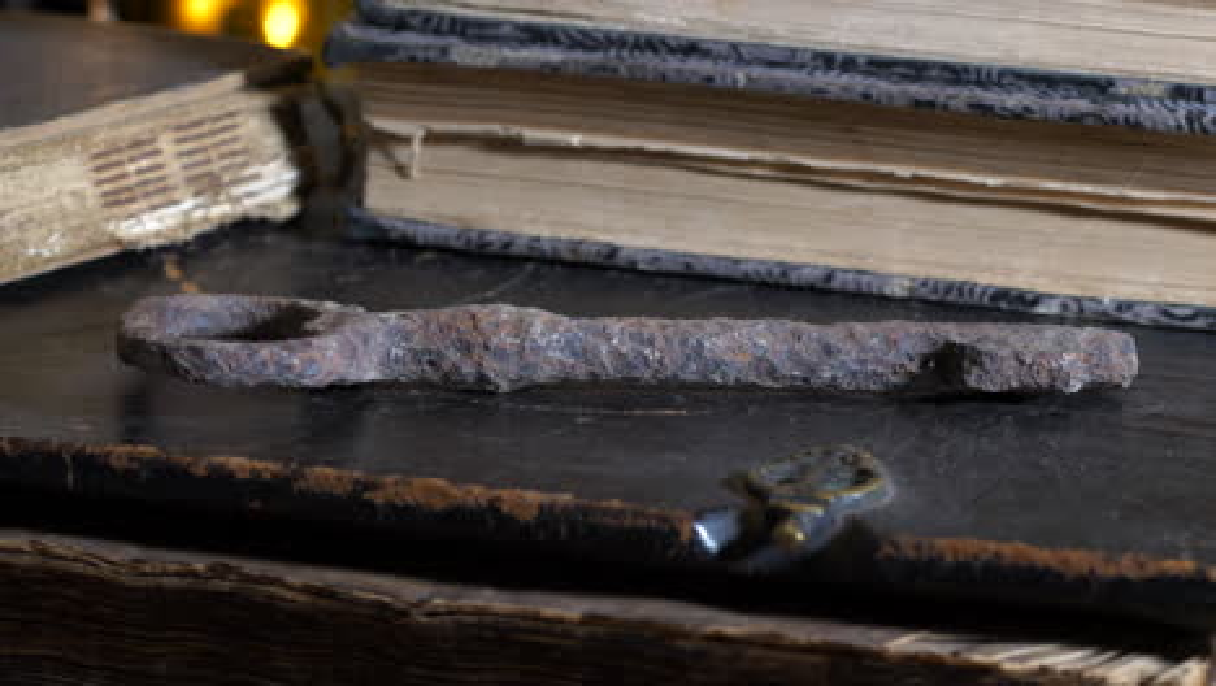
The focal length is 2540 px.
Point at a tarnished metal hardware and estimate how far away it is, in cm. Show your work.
Location: (604, 349)
Edges: (120, 341), (1134, 365)
Span in pixels = √((1134 − 120)² + (365 − 341)²) = 1014 px
True span ≈ 12.2 cm
Depth = focal length × true span / span in pixels = 2540 × 12.2 / 1014 = 30.6 cm
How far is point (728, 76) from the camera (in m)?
0.341
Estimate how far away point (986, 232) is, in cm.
34.6
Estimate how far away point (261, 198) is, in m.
0.381
